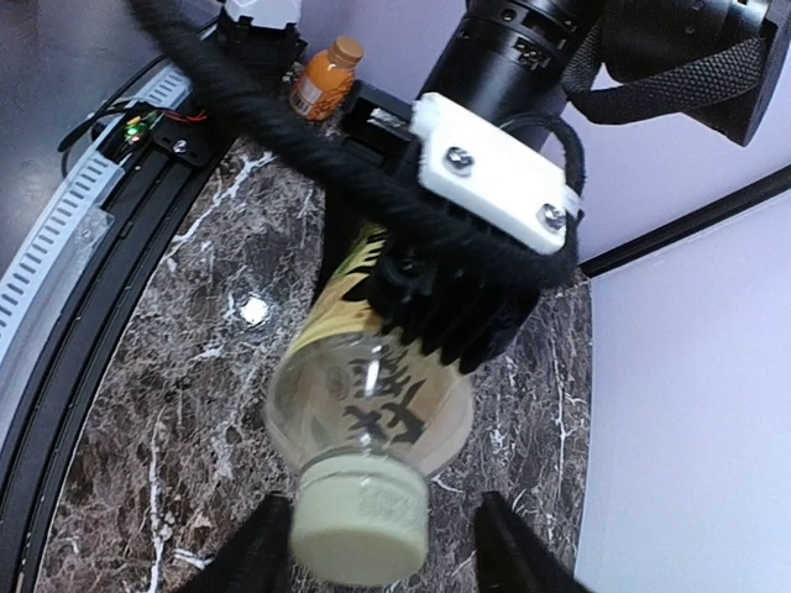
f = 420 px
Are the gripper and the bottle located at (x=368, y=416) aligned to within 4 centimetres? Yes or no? Yes.
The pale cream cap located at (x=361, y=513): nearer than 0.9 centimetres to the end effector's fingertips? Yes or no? No.
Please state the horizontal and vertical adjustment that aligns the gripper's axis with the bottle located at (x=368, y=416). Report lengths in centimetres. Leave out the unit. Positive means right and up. -0.4, 2.1
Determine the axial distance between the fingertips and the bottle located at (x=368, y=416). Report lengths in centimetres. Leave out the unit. 1.2
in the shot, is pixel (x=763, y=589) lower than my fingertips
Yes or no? Yes.
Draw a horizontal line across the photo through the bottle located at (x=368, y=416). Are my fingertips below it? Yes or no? Yes.
